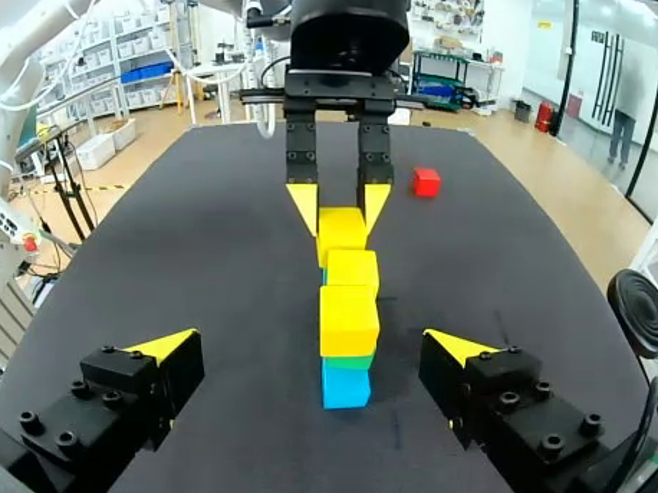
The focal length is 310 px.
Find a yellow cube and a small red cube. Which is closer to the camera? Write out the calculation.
Yellow cube: at (349, 324), depth ≈ 14.9 cm
Small red cube: at (425, 181), depth ≈ 40.2 cm
Depths: 14.9 < 40.2
Closer: yellow cube
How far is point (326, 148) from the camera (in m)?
0.537
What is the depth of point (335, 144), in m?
0.554
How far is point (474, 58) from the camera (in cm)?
351.7
